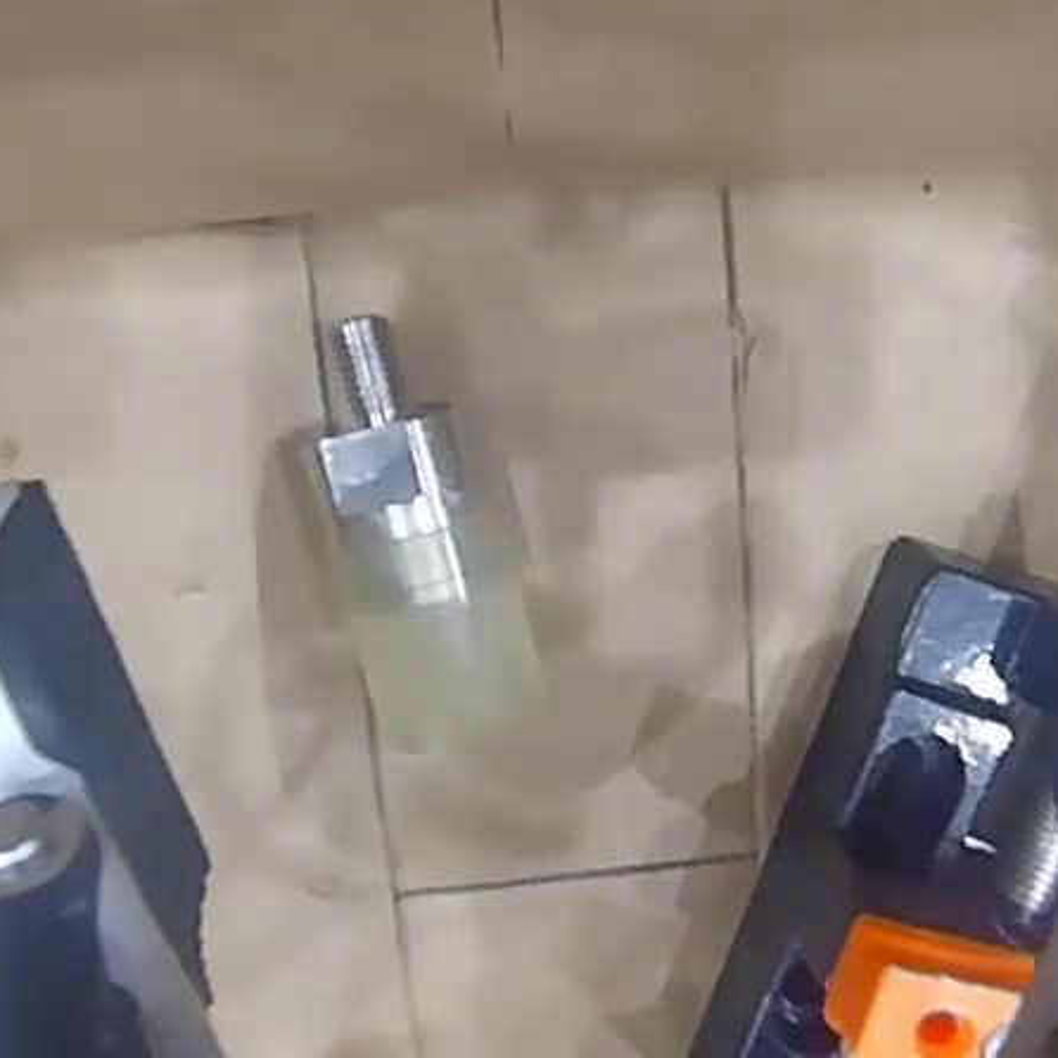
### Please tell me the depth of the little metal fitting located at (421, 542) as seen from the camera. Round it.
6 inches

